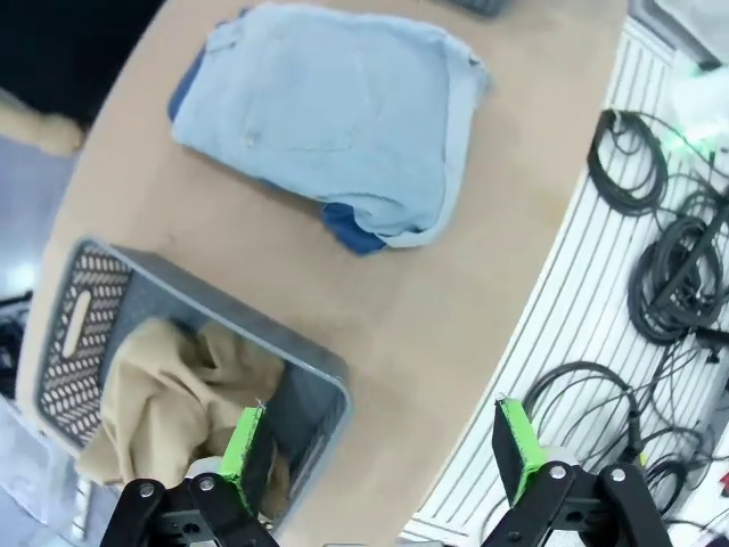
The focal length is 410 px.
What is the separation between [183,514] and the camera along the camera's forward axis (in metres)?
0.082

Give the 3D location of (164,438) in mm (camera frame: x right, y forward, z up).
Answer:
(-172, 309, -140)

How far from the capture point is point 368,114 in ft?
1.217

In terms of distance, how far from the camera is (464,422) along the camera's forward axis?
1.500 feet

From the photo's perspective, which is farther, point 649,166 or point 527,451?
point 649,166

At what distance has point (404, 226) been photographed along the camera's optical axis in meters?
0.381

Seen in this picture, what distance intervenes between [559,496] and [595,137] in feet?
2.158

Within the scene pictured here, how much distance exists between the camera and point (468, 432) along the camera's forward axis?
1.985 ft

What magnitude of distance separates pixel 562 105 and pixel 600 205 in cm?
22.5

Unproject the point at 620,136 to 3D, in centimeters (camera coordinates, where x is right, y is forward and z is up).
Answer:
(43.6, 58.3, 23.7)

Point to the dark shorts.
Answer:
(351, 225)

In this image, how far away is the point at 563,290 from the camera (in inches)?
23.62

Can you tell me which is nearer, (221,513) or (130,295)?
(221,513)

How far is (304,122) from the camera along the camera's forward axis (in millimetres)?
368

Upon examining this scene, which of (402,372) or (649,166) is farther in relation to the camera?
(649,166)

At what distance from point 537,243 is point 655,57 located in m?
0.564

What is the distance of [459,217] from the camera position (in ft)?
1.477
